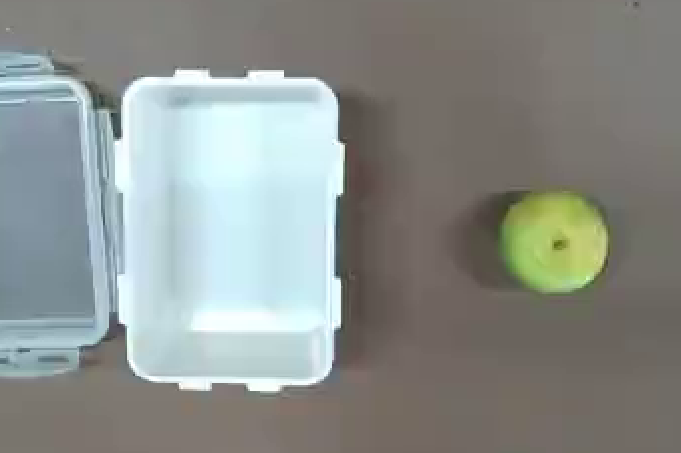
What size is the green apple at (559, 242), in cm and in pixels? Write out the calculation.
Physical span ≈ 7.8 cm
Edge pixels: (501, 242), (606, 242)
Span in pixels = 606 − 501 = 105 px
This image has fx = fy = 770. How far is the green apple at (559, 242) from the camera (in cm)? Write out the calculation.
Distance from the camera = focal length × physical span ÷ span in pixels = 770 × 7.8 ÷ 105 = 57.2 cm
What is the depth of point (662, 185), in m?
0.63
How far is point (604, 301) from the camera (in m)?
0.65
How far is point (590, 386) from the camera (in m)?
0.66
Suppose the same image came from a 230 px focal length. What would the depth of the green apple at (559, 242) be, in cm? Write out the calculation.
Distance from the camera = focal length × physical span ÷ span in pixels = 230 × 7.8 ÷ 105 = 17.1 cm
